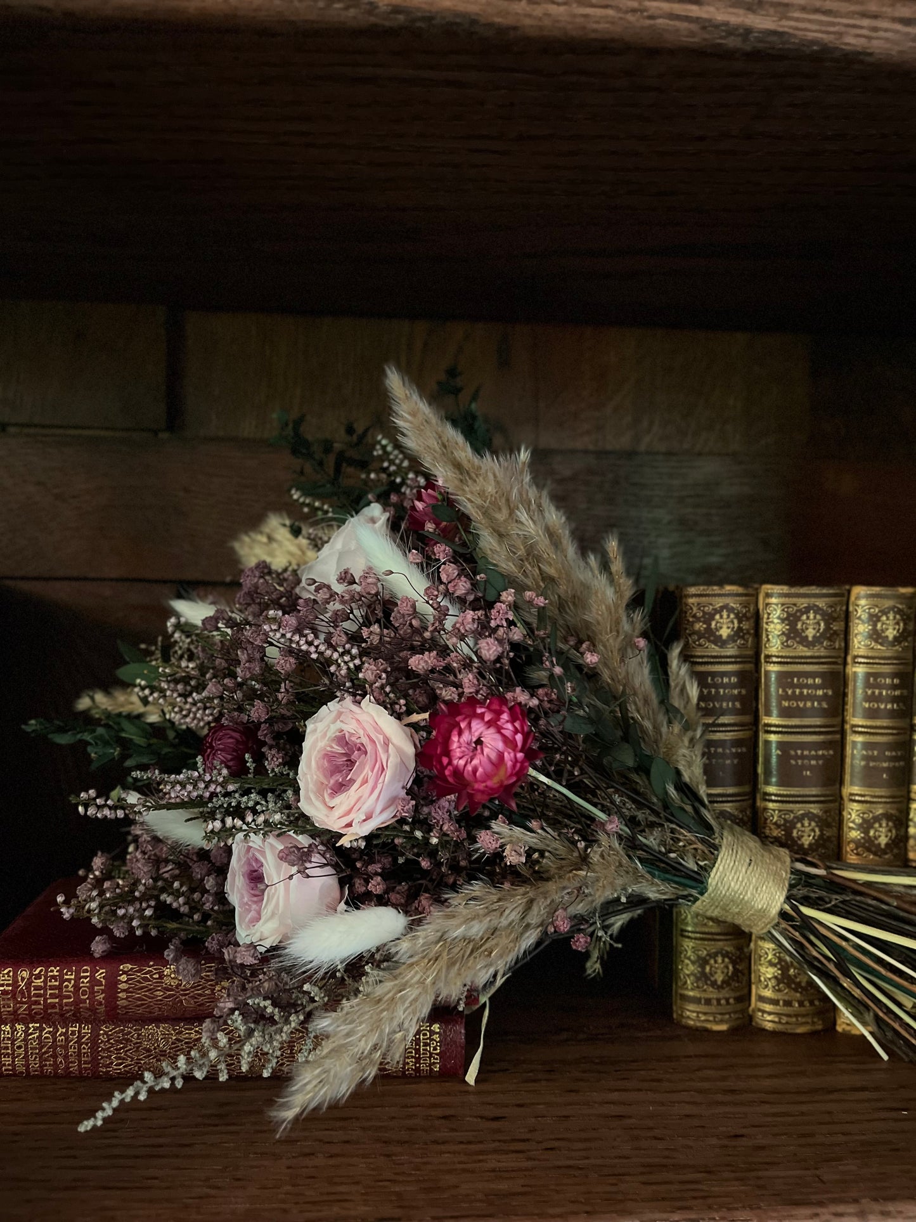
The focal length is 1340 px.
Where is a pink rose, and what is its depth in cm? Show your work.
Pixel: (354, 767)
Edges: (345, 836), (366, 697)
Span in the image = √((366 - 345)² + (836 - 697)²) = 141 px
Actual span ≈ 5.0 cm
Depth = focal length × actual span / span in the image = 1340 × 5.0 / 141 = 47.5 cm
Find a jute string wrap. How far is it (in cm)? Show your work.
Pixel: (745, 883)
Edges: (738, 924), (754, 836)
Span in the image = √((754 - 738)² + (924 - 836)²) = 89 px
Actual span ≈ 3.4 cm
Depth = focal length × actual span / span in the image = 1340 × 3.4 / 89 = 51.2 cm
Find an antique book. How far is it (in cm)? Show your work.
Pixel: (799, 772)
Edges: (784, 1029), (806, 589)
Span in the image = √((806 - 784)² + (1029 - 589)²) = 441 px
Actual span ≈ 18.0 cm
Depth = focal length × actual span / span in the image = 1340 × 18.0 / 441 = 54.7 cm
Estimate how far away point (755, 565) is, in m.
0.690
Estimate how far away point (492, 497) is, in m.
0.507
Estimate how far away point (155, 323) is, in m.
0.666
